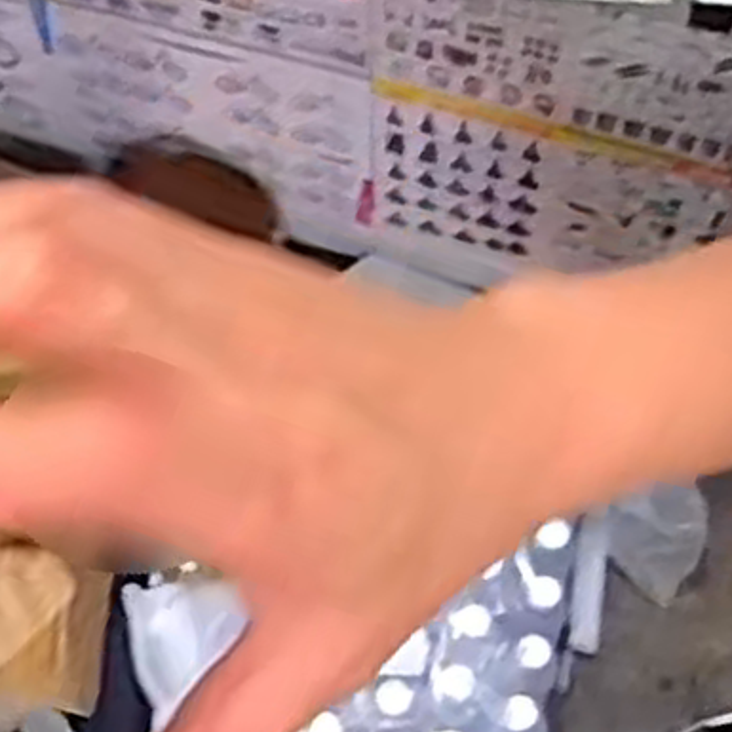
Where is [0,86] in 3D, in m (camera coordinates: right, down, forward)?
(-0.470, -0.361, 1.719)

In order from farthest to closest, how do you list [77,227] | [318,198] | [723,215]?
[318,198] > [723,215] > [77,227]

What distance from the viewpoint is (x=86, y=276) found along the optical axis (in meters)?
0.249

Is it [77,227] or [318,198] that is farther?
[318,198]

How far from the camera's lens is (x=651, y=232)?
5.110 ft

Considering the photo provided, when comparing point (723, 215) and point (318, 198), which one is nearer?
point (723, 215)

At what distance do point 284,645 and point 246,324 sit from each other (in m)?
0.066

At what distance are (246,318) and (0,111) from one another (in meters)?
1.596

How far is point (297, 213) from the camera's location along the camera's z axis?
1764 mm

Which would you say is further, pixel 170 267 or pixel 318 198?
pixel 318 198

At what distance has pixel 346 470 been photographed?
26.8 cm

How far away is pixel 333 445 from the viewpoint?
269 mm

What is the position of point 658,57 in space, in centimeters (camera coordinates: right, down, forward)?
(28.9, -30.4, 130.6)

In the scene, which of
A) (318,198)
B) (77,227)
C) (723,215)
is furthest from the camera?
(318,198)

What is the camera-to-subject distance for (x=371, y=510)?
27.0 cm

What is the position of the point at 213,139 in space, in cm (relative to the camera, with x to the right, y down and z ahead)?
(-19.0, -28.4, 167.3)

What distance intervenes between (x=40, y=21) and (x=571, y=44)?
0.649 m

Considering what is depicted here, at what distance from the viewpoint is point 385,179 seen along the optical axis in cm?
164.6

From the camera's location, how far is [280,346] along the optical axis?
0.279m

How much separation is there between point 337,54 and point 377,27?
77mm

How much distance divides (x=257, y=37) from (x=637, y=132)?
0.432 metres

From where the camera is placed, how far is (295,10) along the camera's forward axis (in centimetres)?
142.0

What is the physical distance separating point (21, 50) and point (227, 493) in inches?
59.72
